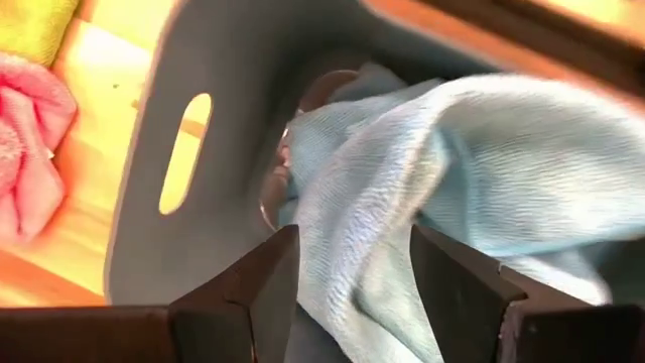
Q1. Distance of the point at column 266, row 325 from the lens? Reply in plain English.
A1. Its depth is about 2.6 inches.

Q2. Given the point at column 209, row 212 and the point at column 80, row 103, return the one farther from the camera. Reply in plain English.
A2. The point at column 80, row 103 is more distant.

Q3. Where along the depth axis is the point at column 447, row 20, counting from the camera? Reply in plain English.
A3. Roughly 7.8 inches from the viewpoint.

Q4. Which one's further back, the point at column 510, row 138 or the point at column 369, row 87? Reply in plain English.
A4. I think the point at column 369, row 87.

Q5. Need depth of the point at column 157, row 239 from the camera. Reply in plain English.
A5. Roughly 6.1 inches.

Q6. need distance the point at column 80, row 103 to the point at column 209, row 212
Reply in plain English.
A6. My estimate is 6.1 inches.

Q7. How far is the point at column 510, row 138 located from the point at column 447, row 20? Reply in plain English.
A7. Roughly 4.1 inches.

